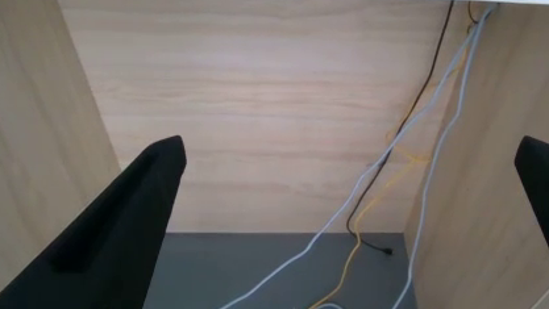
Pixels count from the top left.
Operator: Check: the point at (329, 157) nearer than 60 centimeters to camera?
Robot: no
